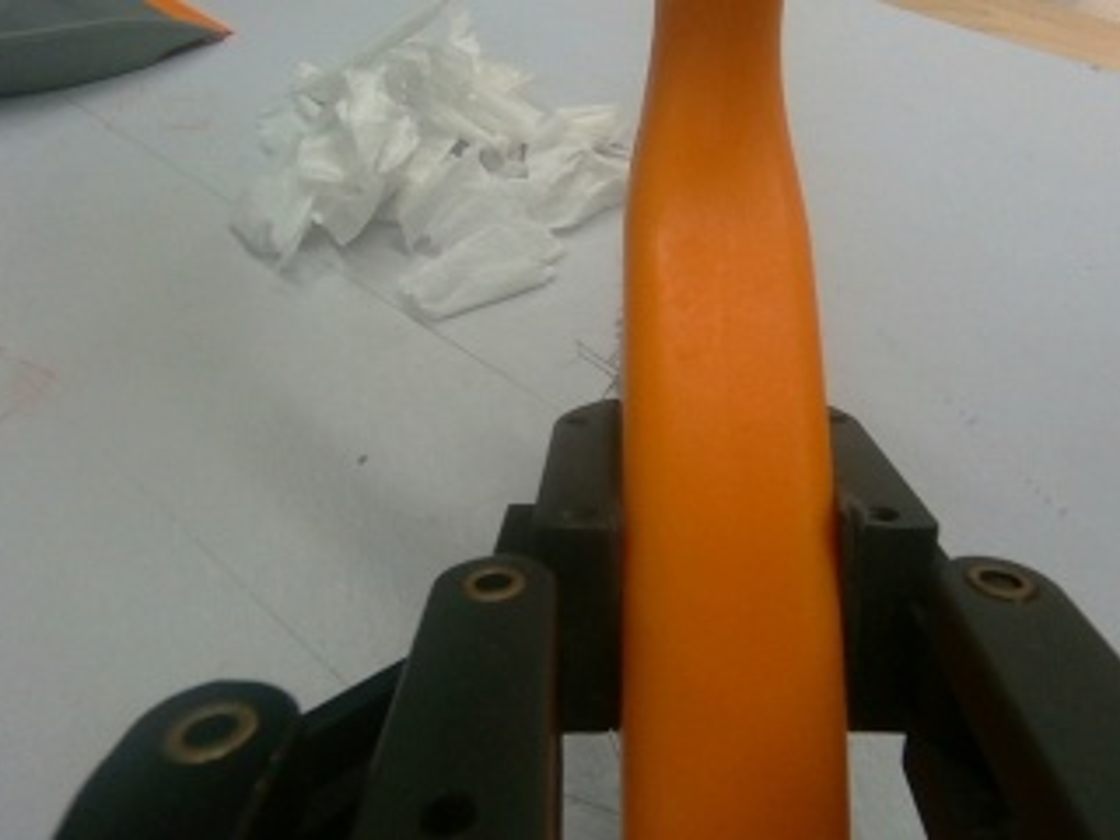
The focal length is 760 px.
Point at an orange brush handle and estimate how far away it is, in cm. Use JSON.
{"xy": [733, 659], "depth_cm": 7.5}
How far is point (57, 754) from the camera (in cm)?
17.0
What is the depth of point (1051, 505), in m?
0.21
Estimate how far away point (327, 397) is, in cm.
23.1
